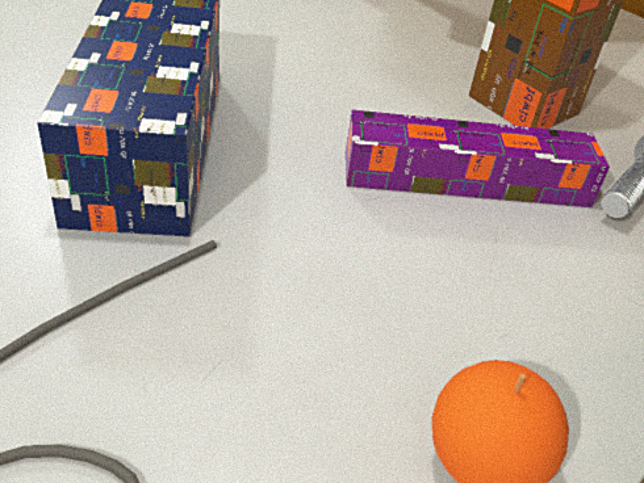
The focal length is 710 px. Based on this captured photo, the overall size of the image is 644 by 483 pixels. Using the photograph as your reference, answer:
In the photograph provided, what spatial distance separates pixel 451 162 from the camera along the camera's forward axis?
1.523 feet

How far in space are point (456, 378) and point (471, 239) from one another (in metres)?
0.157

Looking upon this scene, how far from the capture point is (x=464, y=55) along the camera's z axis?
645mm

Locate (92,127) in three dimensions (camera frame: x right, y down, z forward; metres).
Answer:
(-0.119, -0.059, 0.375)

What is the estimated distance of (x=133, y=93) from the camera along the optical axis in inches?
15.80

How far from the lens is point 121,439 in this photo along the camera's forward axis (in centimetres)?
32.6

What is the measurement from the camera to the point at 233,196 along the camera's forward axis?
1.512ft

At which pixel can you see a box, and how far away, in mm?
(134, 112), 388 mm

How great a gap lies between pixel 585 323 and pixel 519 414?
0.140 metres

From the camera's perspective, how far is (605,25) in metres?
0.522

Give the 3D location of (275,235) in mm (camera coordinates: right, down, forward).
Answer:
(-28, -4, 437)

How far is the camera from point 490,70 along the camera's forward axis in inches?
22.05

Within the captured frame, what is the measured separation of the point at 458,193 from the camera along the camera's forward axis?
0.482 meters

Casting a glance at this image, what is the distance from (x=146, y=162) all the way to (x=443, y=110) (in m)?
0.271
